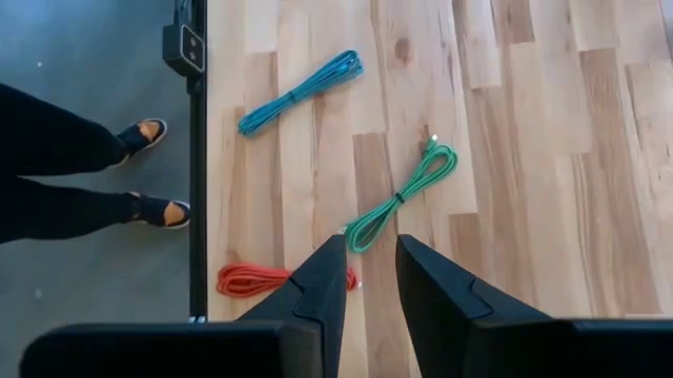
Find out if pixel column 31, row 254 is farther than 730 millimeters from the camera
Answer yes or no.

Yes.

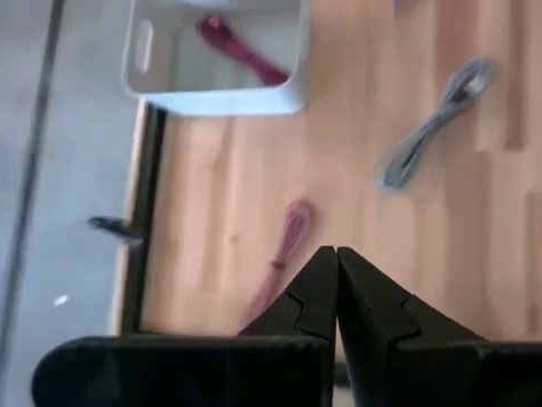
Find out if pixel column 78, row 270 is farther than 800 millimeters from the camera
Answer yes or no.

Yes.

